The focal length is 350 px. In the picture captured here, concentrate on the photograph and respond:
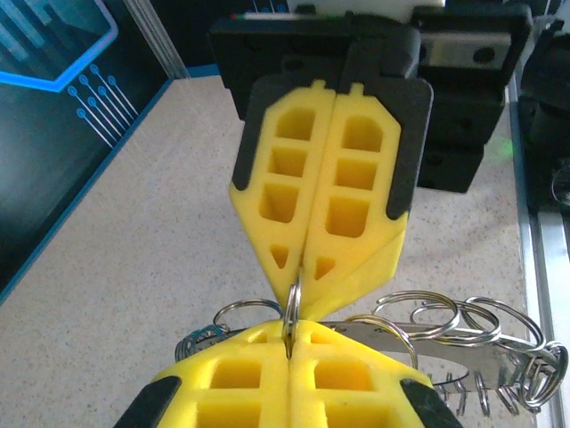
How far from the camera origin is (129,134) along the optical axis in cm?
76.6

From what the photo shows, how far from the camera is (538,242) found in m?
0.360

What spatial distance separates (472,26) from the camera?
10.5 cm

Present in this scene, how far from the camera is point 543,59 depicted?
1.085 feet

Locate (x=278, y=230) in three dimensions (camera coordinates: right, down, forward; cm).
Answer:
(-0.2, 0.5, 9.3)

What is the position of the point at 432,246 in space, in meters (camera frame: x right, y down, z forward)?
(0.167, 0.037, 0.391)

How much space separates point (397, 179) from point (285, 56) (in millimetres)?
57

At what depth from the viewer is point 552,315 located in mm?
316

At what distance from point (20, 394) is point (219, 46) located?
52.3 cm

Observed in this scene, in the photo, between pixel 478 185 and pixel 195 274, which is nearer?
pixel 478 185

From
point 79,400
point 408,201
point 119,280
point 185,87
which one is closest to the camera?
point 408,201

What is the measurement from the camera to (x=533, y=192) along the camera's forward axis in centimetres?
39.0

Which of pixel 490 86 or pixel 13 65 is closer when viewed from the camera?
pixel 490 86

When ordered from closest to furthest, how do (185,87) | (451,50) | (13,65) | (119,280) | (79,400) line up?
(451,50)
(79,400)
(119,280)
(13,65)
(185,87)

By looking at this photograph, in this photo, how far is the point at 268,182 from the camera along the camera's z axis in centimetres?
9.6

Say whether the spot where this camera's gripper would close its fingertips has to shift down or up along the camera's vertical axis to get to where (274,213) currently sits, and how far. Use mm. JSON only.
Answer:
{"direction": "up", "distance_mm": 34}

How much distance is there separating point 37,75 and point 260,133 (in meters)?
0.707

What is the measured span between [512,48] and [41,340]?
0.595 metres

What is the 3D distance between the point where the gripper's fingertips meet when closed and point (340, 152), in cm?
5.3

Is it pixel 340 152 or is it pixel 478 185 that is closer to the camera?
pixel 340 152

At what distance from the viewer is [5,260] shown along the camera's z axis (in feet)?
1.920

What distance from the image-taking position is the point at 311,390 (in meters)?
0.059

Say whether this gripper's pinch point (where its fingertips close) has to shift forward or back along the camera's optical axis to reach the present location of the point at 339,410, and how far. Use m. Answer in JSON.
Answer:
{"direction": "back", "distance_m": 0.035}

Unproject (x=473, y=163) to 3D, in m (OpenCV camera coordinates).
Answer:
(0.072, -0.019, 0.131)

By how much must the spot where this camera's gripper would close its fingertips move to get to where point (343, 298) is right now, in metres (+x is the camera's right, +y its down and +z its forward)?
(0.015, -0.011, 0.002)

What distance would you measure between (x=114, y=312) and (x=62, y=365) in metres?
0.085

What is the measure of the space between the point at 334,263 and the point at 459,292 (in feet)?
1.045
